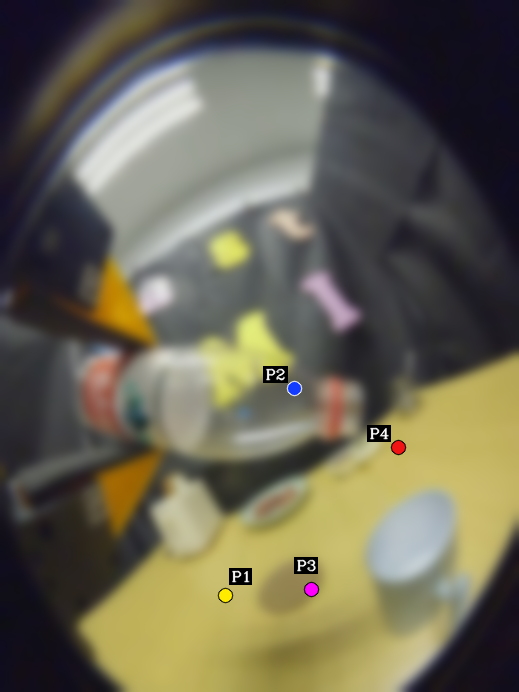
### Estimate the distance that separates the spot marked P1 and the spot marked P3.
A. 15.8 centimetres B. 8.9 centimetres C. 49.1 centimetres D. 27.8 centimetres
A

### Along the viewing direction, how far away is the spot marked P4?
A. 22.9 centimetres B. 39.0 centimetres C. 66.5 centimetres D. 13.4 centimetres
B

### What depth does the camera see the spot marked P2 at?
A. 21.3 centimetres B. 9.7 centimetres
B

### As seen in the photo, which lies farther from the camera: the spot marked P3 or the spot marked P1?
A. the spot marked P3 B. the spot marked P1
B

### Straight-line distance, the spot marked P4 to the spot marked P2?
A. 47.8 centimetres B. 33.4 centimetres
A

